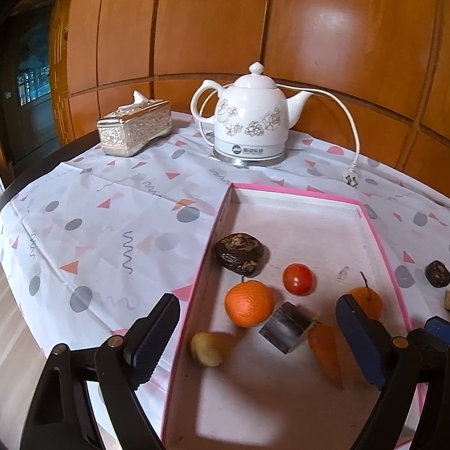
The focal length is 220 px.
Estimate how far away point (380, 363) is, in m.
0.061
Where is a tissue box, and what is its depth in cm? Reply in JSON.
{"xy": [134, 128], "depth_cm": 38.7}
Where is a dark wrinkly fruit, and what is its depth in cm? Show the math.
Position in the image: (239, 253)
Edge pixels: (218, 241), (259, 262)
Size in the image = sqrt((259 - 218)**2 + (262 - 241)**2) = 46 px
Real size ~ 4.5 cm
Distance from the camera = focal length * real size / size in the image = 220 * 4.5 / 46 = 21.5 cm
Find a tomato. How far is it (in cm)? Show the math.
Position in the image: (297, 279)
Edge pixels: (287, 291), (310, 269)
Size in the image = sqrt((310 - 287)**2 + (291 - 269)**2) = 32 px
Real size ~ 2.9 cm
Distance from the camera = focal length * real size / size in the image = 220 * 2.9 / 32 = 19.9 cm
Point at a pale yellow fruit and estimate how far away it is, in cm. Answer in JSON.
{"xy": [207, 349], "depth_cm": 13.5}
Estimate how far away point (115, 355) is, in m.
0.059
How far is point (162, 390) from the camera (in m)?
0.124
